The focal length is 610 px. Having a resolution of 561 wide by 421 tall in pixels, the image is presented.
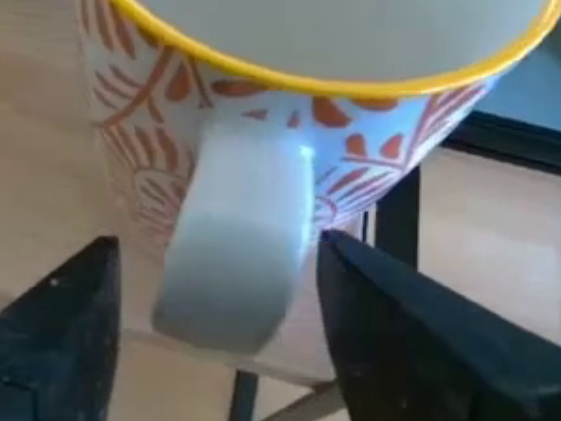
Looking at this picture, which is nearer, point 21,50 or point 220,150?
point 220,150

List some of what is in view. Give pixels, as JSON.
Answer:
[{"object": "orange-patterned mug", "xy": [318, 27]}]

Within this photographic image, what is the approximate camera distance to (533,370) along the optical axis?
0.067 metres

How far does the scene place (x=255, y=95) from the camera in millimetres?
87

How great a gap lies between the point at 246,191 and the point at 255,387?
0.800 ft

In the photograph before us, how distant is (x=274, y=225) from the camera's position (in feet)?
0.282

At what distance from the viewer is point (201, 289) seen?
0.283 ft

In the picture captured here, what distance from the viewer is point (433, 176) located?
40.2 cm

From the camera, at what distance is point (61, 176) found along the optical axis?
0.580 ft

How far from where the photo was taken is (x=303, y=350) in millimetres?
173

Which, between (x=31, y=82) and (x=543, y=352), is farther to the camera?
(x=31, y=82)

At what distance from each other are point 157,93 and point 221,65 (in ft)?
0.047

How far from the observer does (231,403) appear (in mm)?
308

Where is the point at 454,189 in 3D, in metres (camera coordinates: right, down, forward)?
(0.104, -0.014, 0.402)

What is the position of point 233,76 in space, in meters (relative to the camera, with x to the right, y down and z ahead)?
(-0.007, -0.019, 0.085)

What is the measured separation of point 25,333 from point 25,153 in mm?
127

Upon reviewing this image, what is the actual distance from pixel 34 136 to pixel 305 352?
0.102 metres

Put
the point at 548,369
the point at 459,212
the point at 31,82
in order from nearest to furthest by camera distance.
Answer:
the point at 548,369 < the point at 31,82 < the point at 459,212
